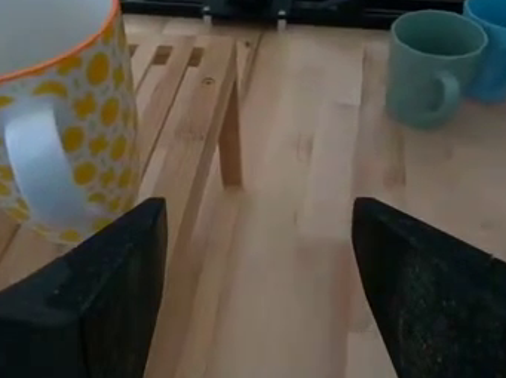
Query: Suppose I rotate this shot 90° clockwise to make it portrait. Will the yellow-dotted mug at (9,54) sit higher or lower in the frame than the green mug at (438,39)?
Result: higher
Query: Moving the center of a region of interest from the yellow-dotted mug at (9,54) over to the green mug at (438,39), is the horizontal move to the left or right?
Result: right
